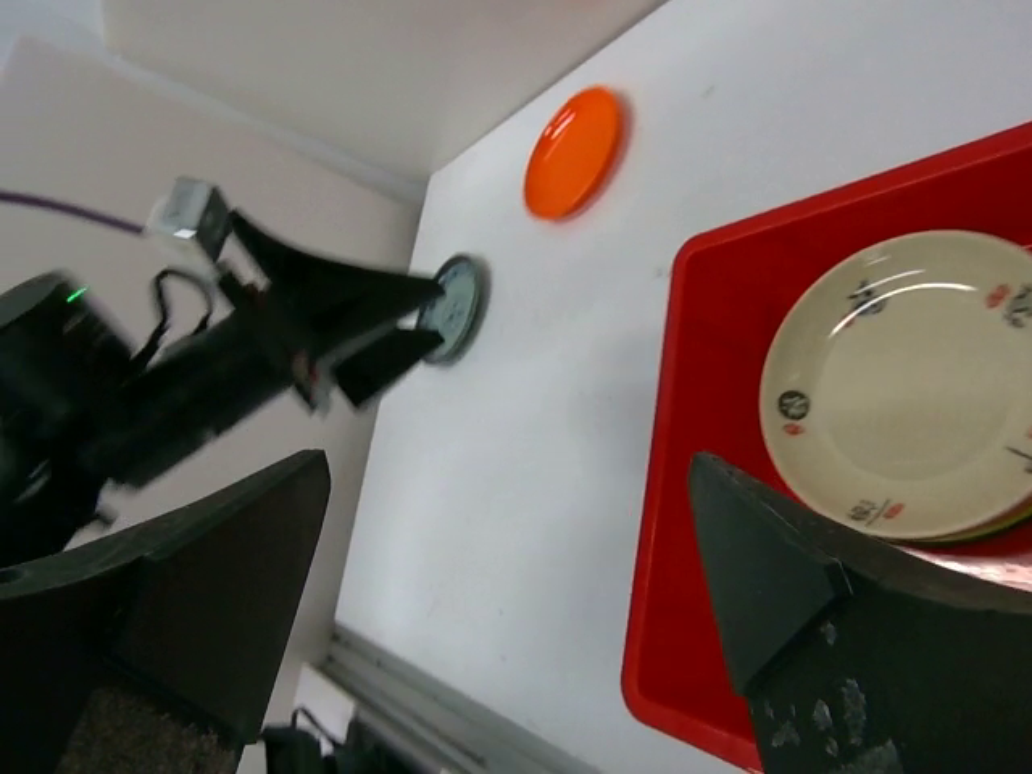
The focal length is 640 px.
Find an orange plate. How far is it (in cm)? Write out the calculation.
Position in the image: (578, 144)
Edges: (543, 217), (607, 88)
Size in the image = √((607 - 543)² + (217 - 88)²) = 144 px
Actual size ≈ 14.3 cm
Depth = focal length × actual size / size in the image = 640 × 14.3 / 144 = 63.6 cm
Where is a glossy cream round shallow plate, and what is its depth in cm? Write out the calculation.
Position in the image: (897, 379)
Edges: (895, 239), (895, 537)
Size in the image = 537 - 239 = 298 px
Actual size ≈ 15.1 cm
Depth = focal length × actual size / size in the image = 640 × 15.1 / 298 = 32.4 cm
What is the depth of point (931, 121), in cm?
37.4
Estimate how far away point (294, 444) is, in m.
0.92
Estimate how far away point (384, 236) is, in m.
1.04
